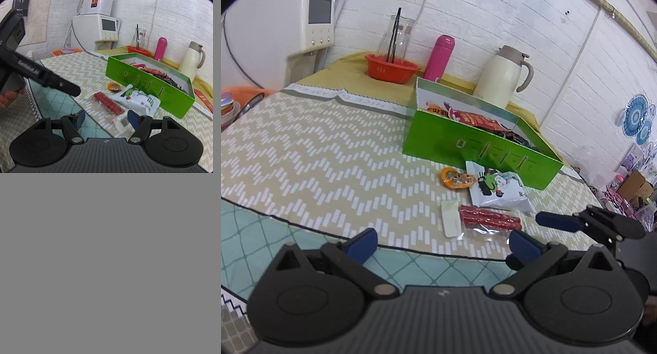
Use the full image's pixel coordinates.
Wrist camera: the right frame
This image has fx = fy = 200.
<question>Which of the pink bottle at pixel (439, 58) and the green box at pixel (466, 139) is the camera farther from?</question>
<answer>The pink bottle is deeper.</answer>
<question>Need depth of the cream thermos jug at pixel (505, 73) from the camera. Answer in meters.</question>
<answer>I'd estimate 0.602m.</answer>
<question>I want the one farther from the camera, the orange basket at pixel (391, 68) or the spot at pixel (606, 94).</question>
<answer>The spot at pixel (606, 94), I'd say.</answer>
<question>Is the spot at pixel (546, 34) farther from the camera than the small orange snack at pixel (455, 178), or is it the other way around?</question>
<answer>The spot at pixel (546, 34) is further.</answer>
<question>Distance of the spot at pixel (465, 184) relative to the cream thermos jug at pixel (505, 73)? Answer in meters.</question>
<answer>Best guess: 0.534m.</answer>
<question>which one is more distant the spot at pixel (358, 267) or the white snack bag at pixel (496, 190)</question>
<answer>Looks like the white snack bag at pixel (496, 190).</answer>
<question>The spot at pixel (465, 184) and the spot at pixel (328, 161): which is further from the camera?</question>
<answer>The spot at pixel (465, 184), I'd say.</answer>
